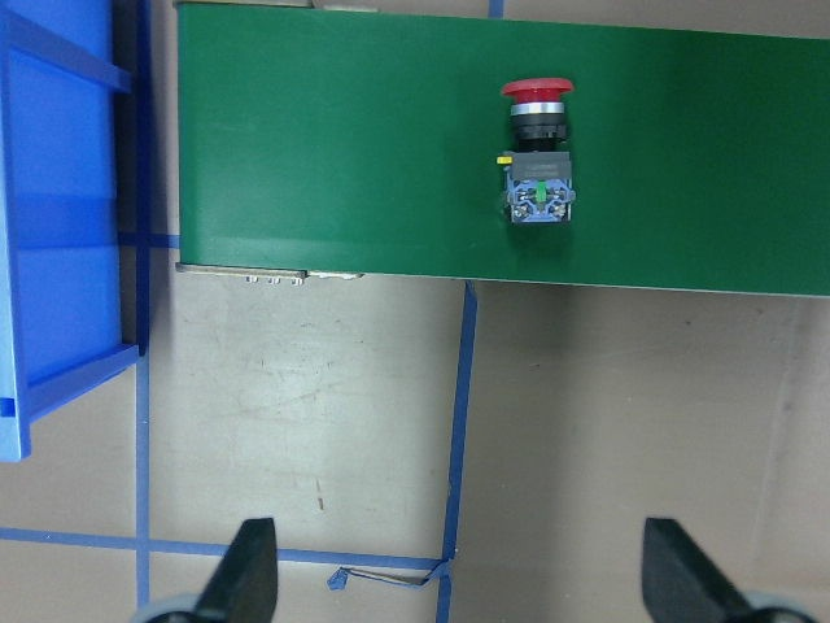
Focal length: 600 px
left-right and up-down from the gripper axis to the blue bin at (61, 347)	Left 229 millimetres, up 14 millimetres
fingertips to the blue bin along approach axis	203 millimetres
